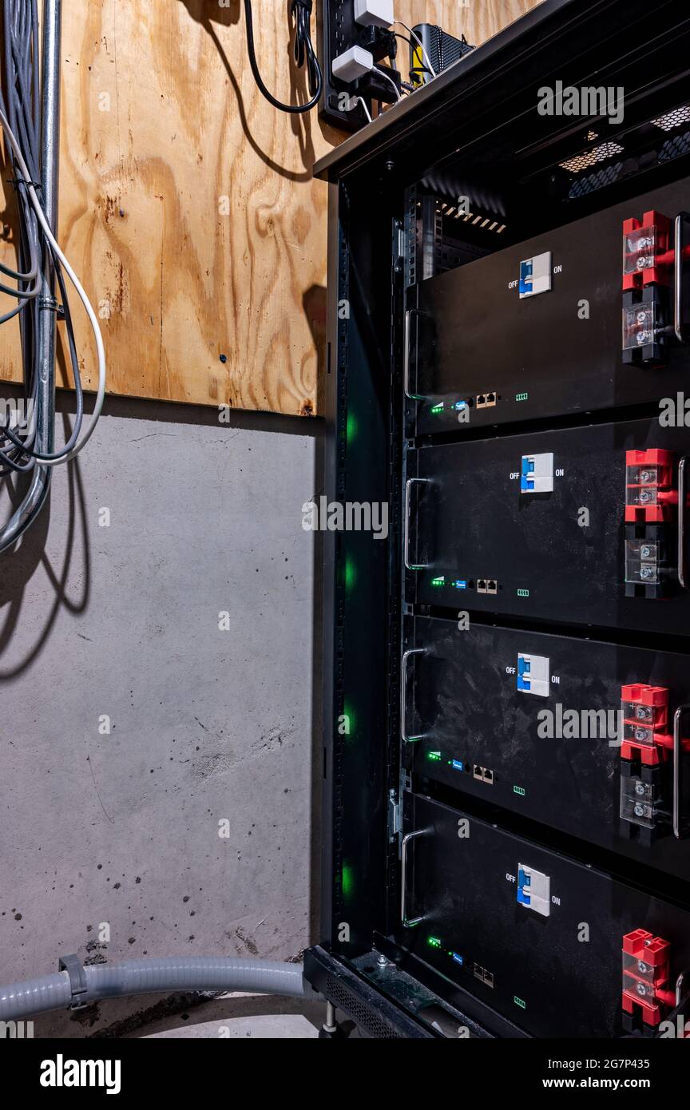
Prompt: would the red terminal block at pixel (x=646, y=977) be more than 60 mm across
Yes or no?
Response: no

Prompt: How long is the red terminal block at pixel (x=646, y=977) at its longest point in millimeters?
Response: 70

